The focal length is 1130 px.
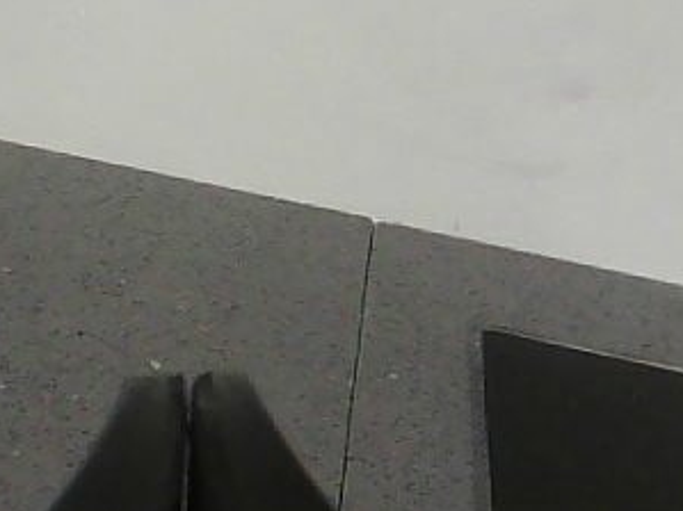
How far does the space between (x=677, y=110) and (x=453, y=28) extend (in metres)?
0.124

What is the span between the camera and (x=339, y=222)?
65.9cm

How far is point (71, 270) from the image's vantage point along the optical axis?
0.561m

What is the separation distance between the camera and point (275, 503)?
9.1 centimetres

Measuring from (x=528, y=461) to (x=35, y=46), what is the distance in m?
0.357

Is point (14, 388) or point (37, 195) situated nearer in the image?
point (14, 388)

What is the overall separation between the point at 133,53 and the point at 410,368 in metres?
0.243

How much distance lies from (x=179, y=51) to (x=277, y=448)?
1.821 feet

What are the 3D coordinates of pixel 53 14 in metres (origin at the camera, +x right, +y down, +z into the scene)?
(-0.164, -0.138, 0.628)

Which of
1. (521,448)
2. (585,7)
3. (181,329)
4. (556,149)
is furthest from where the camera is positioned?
(556,149)

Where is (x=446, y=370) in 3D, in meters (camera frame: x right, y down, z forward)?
(0.048, 0.054, 0.551)

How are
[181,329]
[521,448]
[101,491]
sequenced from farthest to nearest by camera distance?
1. [181,329]
2. [521,448]
3. [101,491]

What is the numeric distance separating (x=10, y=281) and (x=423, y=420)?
206 millimetres

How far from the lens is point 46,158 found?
25.94 inches

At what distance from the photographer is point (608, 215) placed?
2.160 feet

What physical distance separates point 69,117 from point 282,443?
1.923ft

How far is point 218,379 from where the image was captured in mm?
116

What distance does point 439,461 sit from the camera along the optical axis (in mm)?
491

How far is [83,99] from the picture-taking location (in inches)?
25.65

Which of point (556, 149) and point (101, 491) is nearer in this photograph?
point (101, 491)

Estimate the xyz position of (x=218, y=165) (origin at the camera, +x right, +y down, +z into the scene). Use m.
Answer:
(-0.073, -0.053, 0.665)

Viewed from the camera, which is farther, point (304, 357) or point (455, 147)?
point (455, 147)

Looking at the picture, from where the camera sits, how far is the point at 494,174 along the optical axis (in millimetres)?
653
